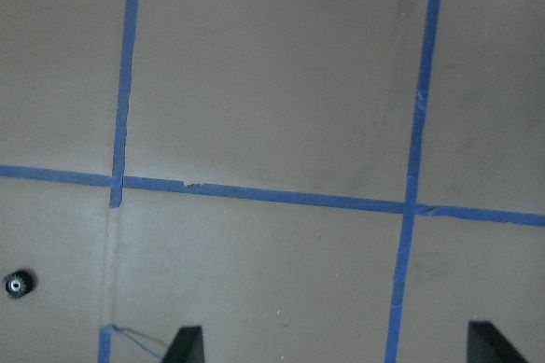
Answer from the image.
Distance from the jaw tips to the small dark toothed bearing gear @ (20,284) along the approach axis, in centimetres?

19.7 cm or so.

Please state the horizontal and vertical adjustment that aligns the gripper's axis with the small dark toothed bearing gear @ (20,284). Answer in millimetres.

It's 248 mm to the left and 54 mm down in the gripper's frame.

